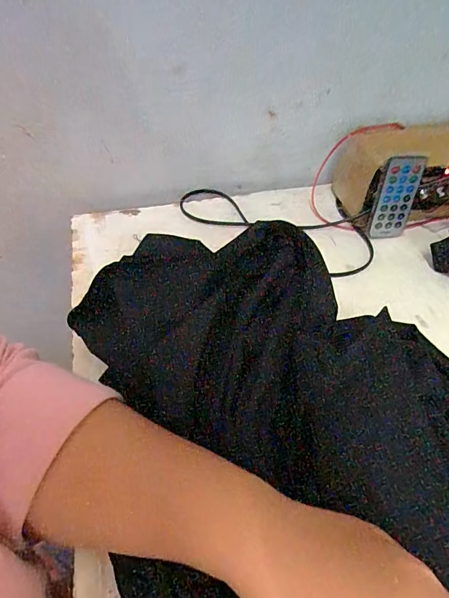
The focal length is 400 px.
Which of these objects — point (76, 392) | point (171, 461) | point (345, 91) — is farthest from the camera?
point (345, 91)

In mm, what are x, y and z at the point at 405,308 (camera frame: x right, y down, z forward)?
(167, 8, 372)

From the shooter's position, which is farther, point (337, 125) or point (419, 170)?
point (337, 125)

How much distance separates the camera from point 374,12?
36.4 cm

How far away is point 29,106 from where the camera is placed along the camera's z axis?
334 millimetres

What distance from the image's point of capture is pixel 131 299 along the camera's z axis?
1.018 feet

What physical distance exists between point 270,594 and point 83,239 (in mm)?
351

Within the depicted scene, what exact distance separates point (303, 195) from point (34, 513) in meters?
0.395

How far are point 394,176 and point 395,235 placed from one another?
70 mm

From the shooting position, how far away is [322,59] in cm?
37.8

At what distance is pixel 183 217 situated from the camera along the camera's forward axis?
44.5 centimetres

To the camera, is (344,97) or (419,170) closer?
(419,170)

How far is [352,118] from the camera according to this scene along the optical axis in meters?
0.456

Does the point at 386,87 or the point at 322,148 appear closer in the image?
the point at 386,87

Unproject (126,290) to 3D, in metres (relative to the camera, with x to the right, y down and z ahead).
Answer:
(-0.075, -0.007, 0.309)

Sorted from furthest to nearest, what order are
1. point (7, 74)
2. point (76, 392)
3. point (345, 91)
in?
point (345, 91) → point (7, 74) → point (76, 392)

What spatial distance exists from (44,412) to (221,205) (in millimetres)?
295

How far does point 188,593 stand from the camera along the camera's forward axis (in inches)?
8.37

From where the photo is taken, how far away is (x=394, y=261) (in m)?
0.416

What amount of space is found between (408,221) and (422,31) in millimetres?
185

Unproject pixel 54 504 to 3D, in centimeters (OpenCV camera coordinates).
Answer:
(-9.3, 11.3, 22.1)

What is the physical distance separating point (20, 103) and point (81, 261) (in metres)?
0.146

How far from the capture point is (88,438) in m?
0.229
